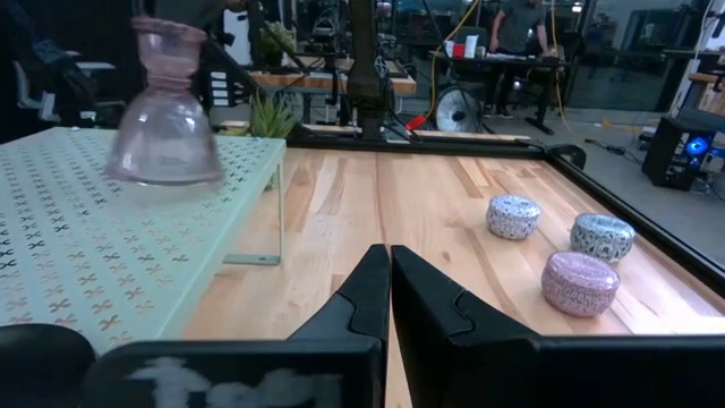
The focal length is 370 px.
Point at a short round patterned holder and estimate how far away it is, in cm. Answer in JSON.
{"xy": [512, 214], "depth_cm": 45.0}
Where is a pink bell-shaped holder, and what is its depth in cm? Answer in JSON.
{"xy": [164, 154], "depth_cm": 22.6}
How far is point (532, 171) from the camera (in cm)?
69.0
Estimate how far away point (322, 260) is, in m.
0.408
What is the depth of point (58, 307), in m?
0.138
